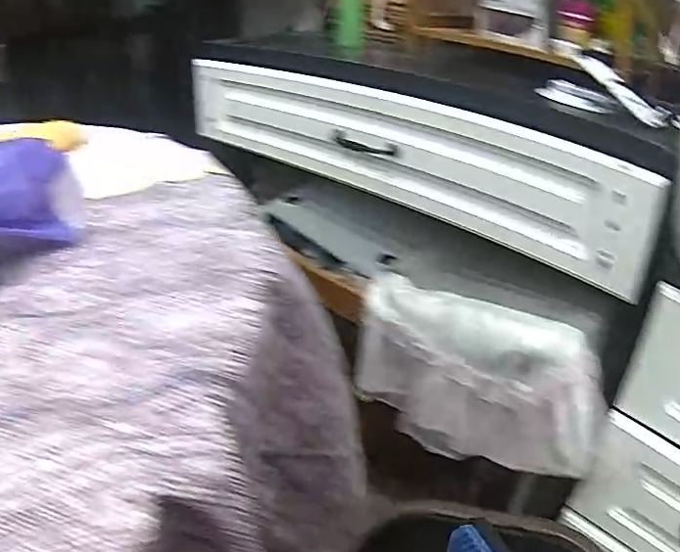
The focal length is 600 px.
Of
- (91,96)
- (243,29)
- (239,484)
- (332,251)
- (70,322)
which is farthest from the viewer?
(91,96)

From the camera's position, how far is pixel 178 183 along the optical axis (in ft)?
1.459

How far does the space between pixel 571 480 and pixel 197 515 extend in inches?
28.72

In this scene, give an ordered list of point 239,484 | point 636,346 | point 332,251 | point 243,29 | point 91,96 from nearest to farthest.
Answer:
point 239,484 < point 636,346 < point 332,251 < point 243,29 < point 91,96

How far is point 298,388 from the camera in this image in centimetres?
37.6

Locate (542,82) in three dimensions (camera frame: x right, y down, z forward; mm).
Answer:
(288, -270, 778)

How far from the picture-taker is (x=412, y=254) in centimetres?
97.2

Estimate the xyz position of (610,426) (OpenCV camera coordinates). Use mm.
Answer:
(347, 172, 686)

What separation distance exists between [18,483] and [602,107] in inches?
28.61

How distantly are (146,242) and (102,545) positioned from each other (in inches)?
8.73

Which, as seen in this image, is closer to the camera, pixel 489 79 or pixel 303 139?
pixel 489 79

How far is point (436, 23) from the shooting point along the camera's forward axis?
3.047ft

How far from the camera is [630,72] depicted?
2.325ft

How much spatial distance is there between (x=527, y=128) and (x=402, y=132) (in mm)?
178

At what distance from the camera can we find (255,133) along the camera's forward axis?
38.38 inches

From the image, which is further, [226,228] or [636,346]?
[636,346]

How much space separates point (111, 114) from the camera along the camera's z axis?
1687 mm

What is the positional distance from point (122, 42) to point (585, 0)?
1308mm

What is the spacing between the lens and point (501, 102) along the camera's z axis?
685 millimetres

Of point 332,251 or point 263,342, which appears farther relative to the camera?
point 332,251

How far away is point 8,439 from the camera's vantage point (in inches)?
7.89

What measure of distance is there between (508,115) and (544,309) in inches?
10.12

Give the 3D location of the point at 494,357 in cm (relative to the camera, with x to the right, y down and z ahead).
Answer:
(19.8, 9.8, 74.5)
